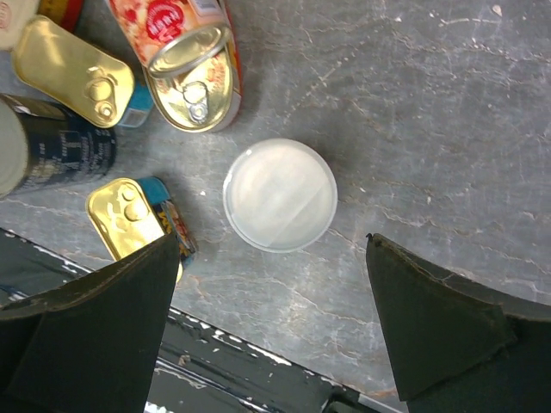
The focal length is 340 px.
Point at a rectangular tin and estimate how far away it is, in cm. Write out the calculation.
Position in the image: (79, 75)
Endpoints: (19, 40), (127, 104)
Apparent span = √((127 − 19)² + (104 − 40)²) = 126 px
Physical span ≈ 10.0 cm
Distance = focal length × physical span / apparent span = 340 × 10.0 / 126 = 27.0 cm
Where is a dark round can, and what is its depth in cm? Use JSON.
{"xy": [50, 146], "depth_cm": 23.9}
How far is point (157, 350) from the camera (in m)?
0.124
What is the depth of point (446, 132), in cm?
28.9
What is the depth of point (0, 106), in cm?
21.7
